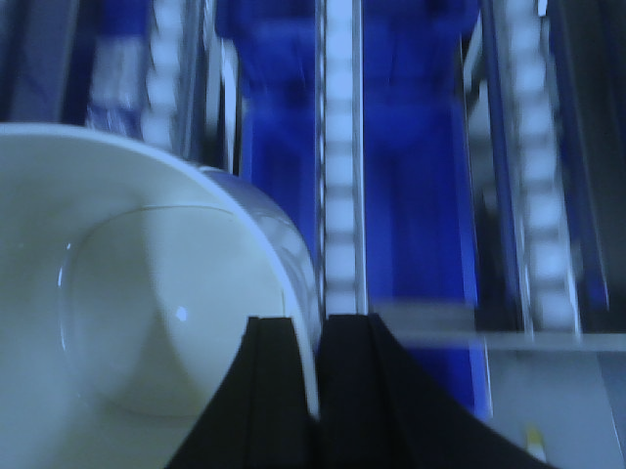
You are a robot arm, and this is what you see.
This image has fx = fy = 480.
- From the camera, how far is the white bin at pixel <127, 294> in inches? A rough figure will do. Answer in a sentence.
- The distance between the camera and the white bin at pixel <127, 294> comes out to 7 in.
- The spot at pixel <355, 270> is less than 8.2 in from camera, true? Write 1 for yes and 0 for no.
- 0
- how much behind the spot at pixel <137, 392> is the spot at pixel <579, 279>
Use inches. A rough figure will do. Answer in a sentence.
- The spot at pixel <579, 279> sits deeper in the scene than the spot at pixel <137, 392>, by 7 in.
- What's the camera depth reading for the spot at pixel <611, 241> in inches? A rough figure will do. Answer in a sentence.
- The distance between the lens and the spot at pixel <611, 241> is 14 in.
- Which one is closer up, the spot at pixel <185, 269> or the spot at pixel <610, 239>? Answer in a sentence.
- Of the spot at pixel <185, 269> and the spot at pixel <610, 239>, the lower depth value goes to the spot at pixel <185, 269>.
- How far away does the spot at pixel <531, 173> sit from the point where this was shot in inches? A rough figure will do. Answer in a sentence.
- The z-distance from the camera to the spot at pixel <531, 173> is 14 in.
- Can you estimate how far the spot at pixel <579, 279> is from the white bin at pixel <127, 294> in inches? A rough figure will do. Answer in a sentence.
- The spot at pixel <579, 279> lies at a distance from the white bin at pixel <127, 294> of about 12 in.
